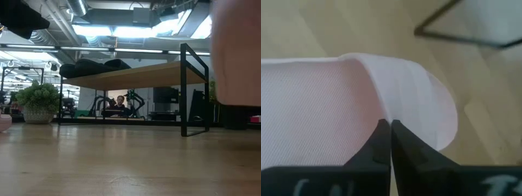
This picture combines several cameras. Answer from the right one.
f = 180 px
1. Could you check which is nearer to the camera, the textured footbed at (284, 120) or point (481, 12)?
The textured footbed at (284, 120).
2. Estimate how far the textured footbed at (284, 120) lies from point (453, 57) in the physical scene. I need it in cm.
27.0 cm.
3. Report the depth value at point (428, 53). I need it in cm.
28.5 cm.
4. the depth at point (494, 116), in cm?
34.0 cm.
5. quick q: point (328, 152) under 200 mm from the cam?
Yes.
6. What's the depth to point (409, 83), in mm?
141 mm.
